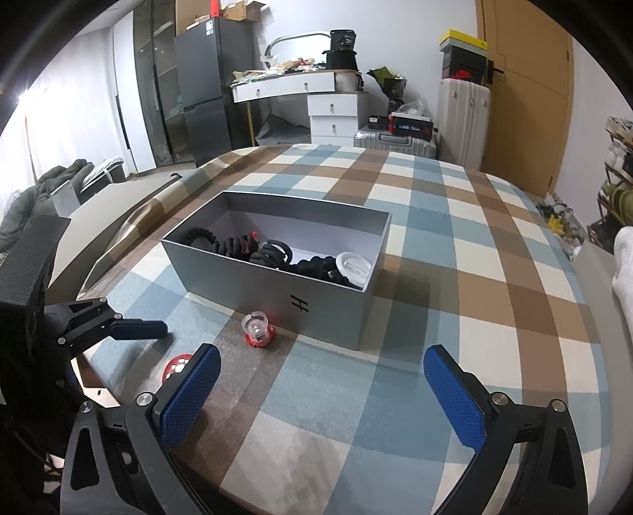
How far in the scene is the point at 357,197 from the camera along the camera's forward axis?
1.178 feet

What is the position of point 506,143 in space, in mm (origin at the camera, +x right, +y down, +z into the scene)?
(1465, -1058, 1332)

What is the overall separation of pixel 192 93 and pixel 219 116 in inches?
15.04

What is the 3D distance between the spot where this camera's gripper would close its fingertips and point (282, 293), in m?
0.048

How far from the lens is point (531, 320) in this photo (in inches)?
6.99

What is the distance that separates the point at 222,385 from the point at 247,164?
0.488 metres

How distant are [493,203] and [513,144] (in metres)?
1.792

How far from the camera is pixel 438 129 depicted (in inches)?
48.05

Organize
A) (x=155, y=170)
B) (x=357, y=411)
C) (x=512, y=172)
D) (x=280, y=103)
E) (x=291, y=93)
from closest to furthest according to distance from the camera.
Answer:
(x=357, y=411) < (x=291, y=93) < (x=512, y=172) < (x=280, y=103) < (x=155, y=170)

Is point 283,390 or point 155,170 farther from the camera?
point 155,170

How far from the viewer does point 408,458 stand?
4.48 inches

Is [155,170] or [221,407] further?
[155,170]

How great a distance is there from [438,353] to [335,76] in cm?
168.5

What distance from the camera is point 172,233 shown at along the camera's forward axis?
19.2 cm

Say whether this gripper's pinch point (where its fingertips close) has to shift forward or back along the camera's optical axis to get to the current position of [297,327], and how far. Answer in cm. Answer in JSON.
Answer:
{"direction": "forward", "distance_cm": 5.2}

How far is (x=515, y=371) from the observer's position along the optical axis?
0.473 ft

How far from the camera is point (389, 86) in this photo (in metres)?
1.282

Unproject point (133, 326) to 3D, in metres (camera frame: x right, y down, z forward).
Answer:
(-0.158, 0.042, 0.153)

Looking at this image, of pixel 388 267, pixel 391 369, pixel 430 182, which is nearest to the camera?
pixel 391 369

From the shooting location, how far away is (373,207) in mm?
333

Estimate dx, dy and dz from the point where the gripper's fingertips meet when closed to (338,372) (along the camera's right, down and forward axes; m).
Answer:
(0.009, 0.033, 0.034)

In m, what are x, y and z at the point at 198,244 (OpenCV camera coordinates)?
(-0.129, -0.032, 0.225)

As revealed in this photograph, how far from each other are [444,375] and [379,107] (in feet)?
6.690

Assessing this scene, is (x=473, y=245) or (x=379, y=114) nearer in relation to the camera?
(x=473, y=245)

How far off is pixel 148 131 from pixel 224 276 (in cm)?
303.2

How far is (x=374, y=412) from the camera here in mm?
140

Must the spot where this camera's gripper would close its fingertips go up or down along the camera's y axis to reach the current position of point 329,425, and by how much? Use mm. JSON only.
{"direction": "down", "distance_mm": 60}
